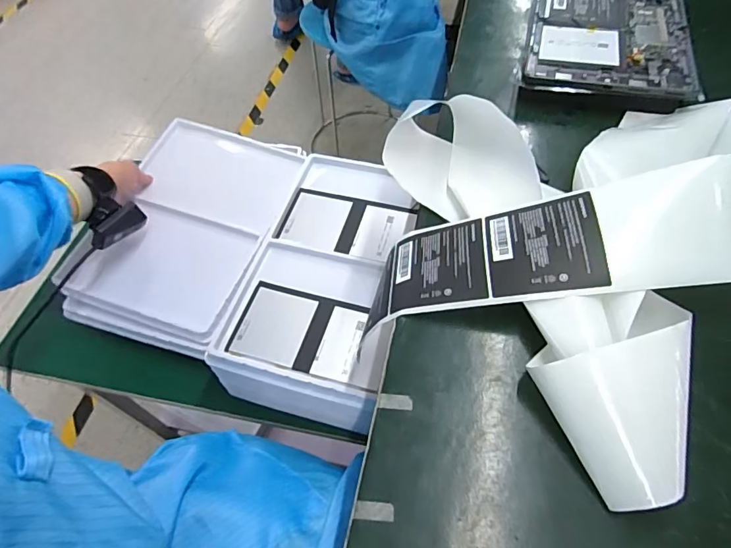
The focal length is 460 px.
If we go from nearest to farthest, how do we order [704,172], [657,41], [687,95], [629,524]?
1. [629,524]
2. [704,172]
3. [687,95]
4. [657,41]

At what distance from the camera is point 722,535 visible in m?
0.262

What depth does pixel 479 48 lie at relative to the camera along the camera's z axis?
23.10 inches

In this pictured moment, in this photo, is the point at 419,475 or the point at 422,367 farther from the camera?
the point at 422,367

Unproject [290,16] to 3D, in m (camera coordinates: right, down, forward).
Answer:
(-0.301, -1.027, 1.840)

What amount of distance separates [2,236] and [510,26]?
24.21 inches

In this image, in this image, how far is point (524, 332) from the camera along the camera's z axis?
1.097ft

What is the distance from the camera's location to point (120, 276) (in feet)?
1.997

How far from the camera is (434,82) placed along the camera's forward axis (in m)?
1.082

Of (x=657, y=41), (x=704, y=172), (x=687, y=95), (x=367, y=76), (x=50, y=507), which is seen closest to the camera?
(x=50, y=507)

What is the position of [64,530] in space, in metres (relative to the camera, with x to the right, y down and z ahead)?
(-0.141, 0.120, 0.215)

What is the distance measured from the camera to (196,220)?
2.151 feet

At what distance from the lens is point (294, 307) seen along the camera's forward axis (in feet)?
1.696

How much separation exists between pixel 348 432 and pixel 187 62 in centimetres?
199.5

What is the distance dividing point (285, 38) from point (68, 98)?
3.067 ft

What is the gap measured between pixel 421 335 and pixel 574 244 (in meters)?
0.128

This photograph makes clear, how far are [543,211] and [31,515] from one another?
0.357 metres

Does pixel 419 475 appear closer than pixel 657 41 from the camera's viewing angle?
Yes

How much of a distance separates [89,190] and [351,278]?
0.336m

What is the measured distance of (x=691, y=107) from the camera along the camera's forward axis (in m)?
0.468

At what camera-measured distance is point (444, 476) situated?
28.9 centimetres

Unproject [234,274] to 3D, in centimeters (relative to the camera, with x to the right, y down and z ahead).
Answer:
(-17.3, 0.1, 60.6)

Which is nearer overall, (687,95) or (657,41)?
(687,95)
